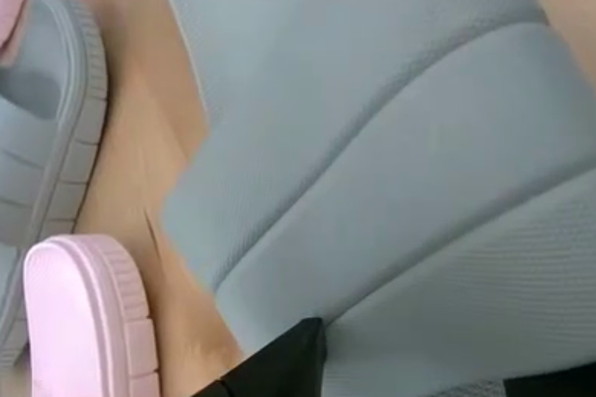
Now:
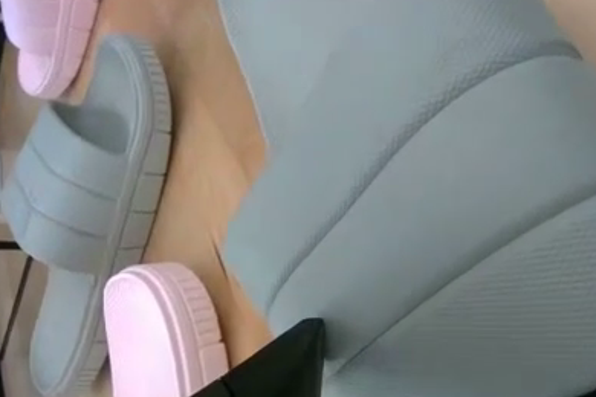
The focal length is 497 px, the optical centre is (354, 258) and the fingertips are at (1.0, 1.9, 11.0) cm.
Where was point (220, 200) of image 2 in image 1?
[155, 173]
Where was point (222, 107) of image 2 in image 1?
[159, 75]
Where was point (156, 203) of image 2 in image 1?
[88, 174]
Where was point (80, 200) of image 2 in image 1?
[3, 166]
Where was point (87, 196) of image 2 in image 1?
[12, 161]
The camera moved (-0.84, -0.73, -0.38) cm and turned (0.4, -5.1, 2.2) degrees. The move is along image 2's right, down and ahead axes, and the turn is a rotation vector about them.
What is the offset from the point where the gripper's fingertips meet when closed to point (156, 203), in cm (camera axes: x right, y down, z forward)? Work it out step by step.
Same point in image 1: (88, 174)
Lens distortion: small, but the parallax is too slight for a reliable depth
Depth by eye ≈ 29.8 cm
Right of the camera = (x - centre x) * depth / focal length = (156 - 354) * 29.8 / 497 = -11.9 cm
Down from the camera = (y - centre y) * depth / focal length = (203 - 258) * 29.8 / 497 = -3.3 cm
Offset = (right, down, depth) - fingertips = (-11.9, -3.3, 29.8) - (1.0, 1.9, 11.0) = (-12.9, -5.2, 18.8) cm
Between the fingers? no
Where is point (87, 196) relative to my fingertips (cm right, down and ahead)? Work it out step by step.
Same point in image 1: (12, 161)
Lens distortion: small, but the parallax is too slight for a reliable depth
Depth by eye ≈ 27.4 cm
Right of the camera = (x - centre x) * depth / focal length = (87 - 354) * 27.4 / 497 = -14.7 cm
Down from the camera = (y - centre y) * depth / focal length = (196 - 258) * 27.4 / 497 = -3.4 cm
Offset = (right, down, depth) - fingertips = (-14.7, -3.4, 27.4) - (1.0, 1.9, 11.0) = (-15.7, -5.3, 16.4) cm
Between the fingers? no
